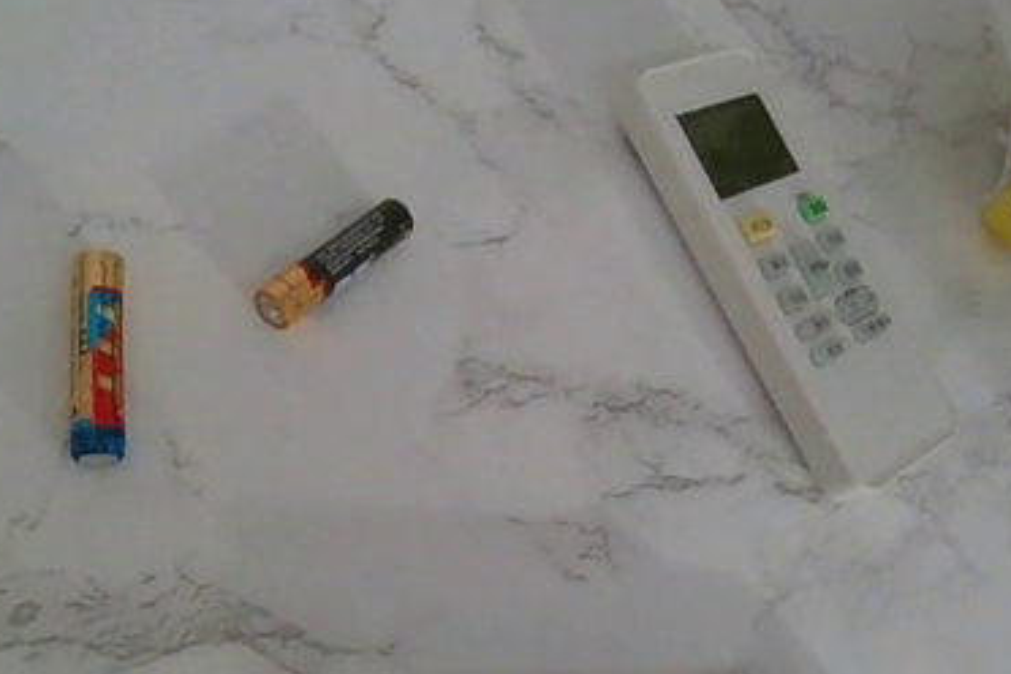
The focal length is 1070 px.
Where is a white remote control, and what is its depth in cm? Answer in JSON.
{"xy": [792, 270], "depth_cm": 29.4}
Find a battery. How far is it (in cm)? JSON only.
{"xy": [381, 229], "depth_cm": 24.2}
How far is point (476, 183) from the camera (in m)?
0.272
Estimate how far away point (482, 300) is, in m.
0.261
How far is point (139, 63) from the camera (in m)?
0.238
